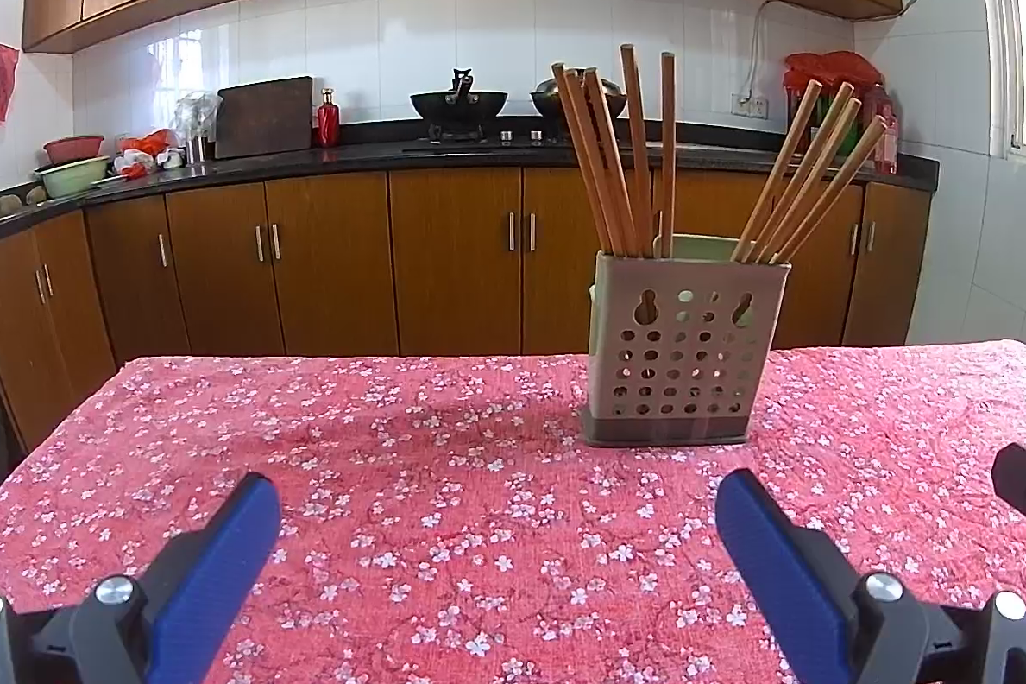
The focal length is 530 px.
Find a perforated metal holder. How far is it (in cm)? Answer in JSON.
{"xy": [682, 331], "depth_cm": 33.1}
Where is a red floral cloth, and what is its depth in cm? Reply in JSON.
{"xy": [500, 642], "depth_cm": 21.6}
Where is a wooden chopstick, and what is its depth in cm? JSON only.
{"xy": [874, 132], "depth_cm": 23.6}
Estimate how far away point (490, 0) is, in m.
1.691
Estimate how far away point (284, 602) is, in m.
0.228
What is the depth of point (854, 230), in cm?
146.6
